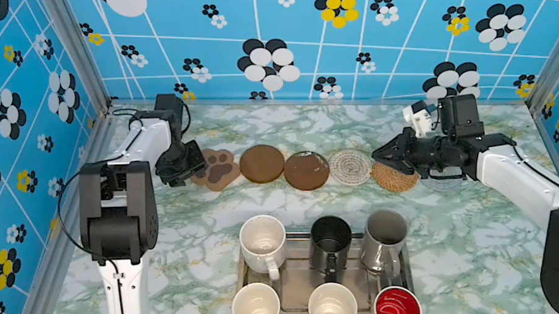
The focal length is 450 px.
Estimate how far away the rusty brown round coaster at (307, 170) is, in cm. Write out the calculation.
Real span ~ 11.0 cm
Endpoints: (284, 170), (330, 170)
Span in pixels = 330 - 284 = 46 px
Distance from the camera = focal length * real span / span in pixels = 450 * 11.0 / 46 = 107.6 cm
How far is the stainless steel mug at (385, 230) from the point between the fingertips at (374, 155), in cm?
15.3
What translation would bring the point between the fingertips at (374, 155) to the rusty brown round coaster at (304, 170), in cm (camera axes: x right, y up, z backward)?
-14.0, -4.0, -15.7
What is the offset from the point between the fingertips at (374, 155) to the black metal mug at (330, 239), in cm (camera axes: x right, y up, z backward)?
-9.1, -17.5, -1.2
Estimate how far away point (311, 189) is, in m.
1.054
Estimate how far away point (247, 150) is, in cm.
112.3
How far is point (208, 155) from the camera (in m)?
1.117
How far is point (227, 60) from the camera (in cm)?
117.3
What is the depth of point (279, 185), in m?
1.064
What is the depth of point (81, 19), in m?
1.070
